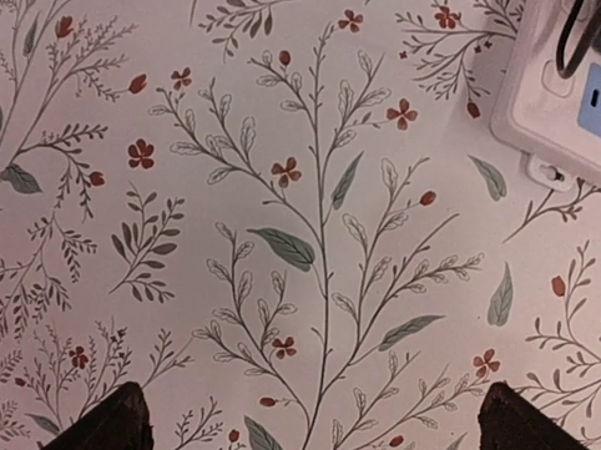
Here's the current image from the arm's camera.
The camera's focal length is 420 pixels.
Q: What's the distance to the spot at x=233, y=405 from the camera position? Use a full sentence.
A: From where the picture was taken, the spot at x=233, y=405 is about 21.4 cm away.
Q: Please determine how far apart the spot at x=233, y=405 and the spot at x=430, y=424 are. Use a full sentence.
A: In the real scene, the spot at x=233, y=405 and the spot at x=430, y=424 are separated by 10.5 cm, point to point.
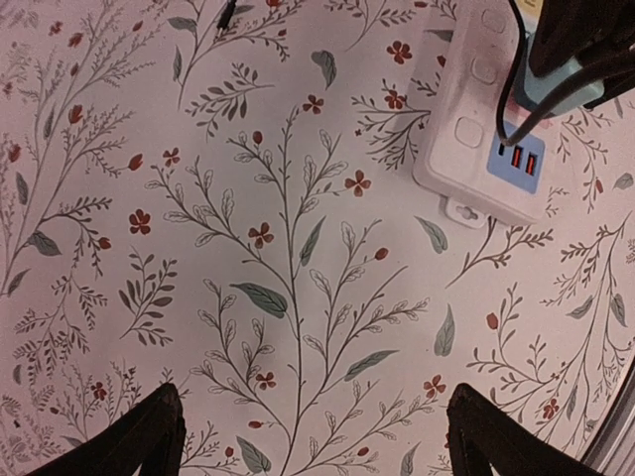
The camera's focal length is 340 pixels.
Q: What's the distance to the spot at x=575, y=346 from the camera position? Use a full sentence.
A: From where the picture was taken, the spot at x=575, y=346 is about 18.3 cm away.
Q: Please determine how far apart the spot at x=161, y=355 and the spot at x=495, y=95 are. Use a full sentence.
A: In the real scene, the spot at x=161, y=355 and the spot at x=495, y=95 are separated by 25.3 cm, point to point.
